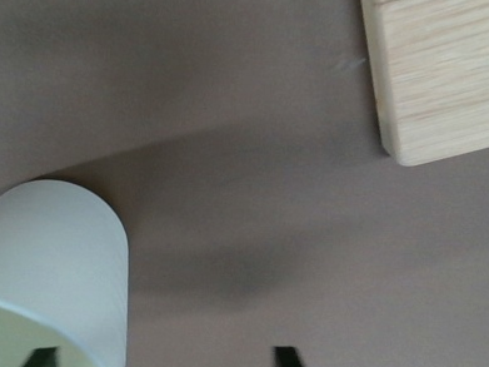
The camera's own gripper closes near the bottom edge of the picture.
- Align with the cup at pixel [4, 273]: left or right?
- left
